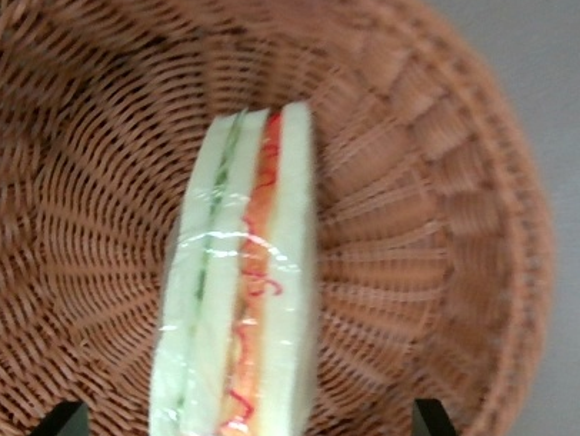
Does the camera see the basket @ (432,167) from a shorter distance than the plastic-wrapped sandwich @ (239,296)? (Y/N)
N
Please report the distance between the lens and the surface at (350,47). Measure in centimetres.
23.6
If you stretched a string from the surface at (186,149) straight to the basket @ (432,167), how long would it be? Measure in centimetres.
11.9
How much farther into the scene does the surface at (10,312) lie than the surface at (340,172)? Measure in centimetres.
4.3
